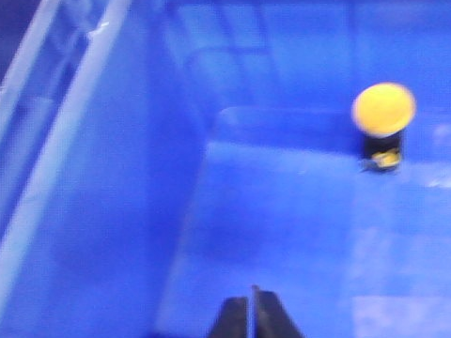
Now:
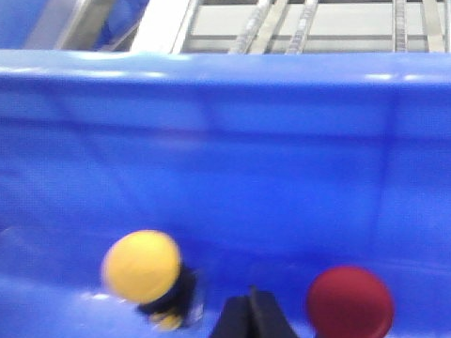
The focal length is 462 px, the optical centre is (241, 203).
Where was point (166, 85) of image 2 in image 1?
out of view
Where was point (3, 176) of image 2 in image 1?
[254, 54]
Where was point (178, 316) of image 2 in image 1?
[397, 155]
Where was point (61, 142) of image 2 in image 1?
[326, 15]
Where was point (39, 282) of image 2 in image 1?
[260, 146]
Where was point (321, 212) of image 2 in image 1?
out of view
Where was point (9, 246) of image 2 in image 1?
[230, 121]
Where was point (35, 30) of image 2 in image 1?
out of view
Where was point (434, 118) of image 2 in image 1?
out of view
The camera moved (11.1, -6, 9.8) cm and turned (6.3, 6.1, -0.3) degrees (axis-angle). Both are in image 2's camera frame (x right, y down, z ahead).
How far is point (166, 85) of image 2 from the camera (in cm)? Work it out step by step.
Match in image 1: out of view, so can't triangulate
Estimated depth ≈ 17.9 cm
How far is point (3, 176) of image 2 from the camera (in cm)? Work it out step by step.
Match in image 1: (254, 54)
Lens distortion: small
Without the rotation = (254, 54) rotated by (-6.3, -6.1, 0.3) degrees = (206, 108)
Parallax in x = 206 − 3 = 203 px
Pixels from centre = 206 − 241 = -35 px
Depth = (focal length × move right − pixels from centre × move ahead) ÷ parallax = (462 × 11.1 − (-35) × 9.8) ÷ 203 = (5128.2 − (-343)) ÷ 203 = 5471.2 ÷ 203 = 27.0 cm
